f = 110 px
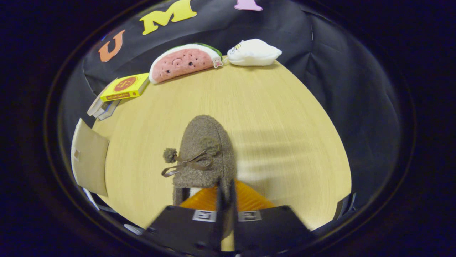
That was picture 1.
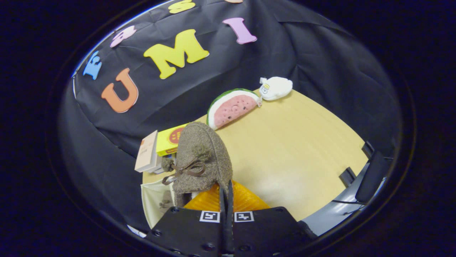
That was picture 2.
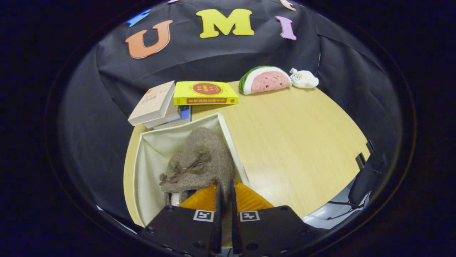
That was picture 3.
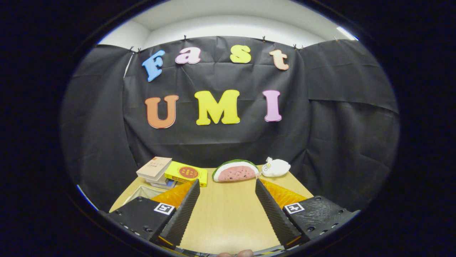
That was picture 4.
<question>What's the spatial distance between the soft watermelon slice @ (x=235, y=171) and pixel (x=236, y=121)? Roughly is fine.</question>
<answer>I'd say 46 centimetres.</answer>
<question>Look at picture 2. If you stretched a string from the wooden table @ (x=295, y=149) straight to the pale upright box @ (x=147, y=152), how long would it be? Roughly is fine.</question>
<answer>About 70 centimetres, straight-line.</answer>
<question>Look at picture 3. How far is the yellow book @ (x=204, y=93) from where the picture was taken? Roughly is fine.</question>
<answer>Somewhere near 42 centimetres.</answer>
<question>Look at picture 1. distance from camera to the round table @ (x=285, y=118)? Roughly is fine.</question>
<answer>The camera is 22 centimetres from the round table @ (x=285, y=118).</answer>
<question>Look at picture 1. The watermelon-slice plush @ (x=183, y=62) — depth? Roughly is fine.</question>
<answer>It's roughly 31 centimetres from the lens.</answer>
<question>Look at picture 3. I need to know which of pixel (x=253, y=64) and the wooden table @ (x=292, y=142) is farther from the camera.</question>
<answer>Pixel (x=253, y=64) sits farther back.</answer>
